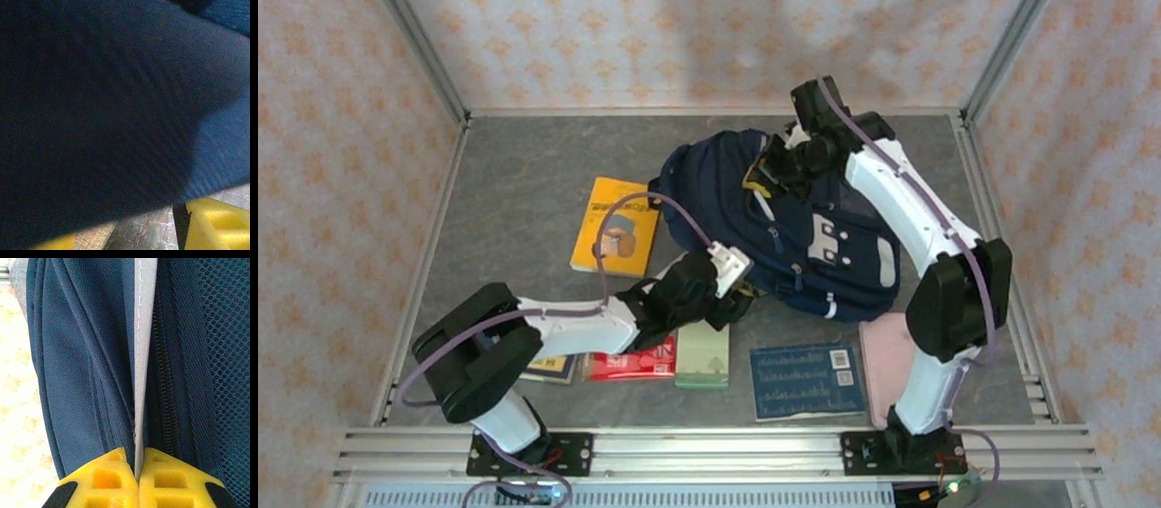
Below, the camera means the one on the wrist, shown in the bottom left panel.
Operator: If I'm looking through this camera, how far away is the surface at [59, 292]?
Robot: 11.9 centimetres
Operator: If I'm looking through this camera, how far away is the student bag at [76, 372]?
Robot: 12.0 centimetres
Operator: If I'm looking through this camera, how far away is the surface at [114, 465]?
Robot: 7.4 centimetres
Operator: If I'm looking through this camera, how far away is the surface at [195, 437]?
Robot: 9.6 centimetres
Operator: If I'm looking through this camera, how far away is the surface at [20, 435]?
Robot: 66.9 centimetres
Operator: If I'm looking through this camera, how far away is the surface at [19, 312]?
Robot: 69.3 centimetres
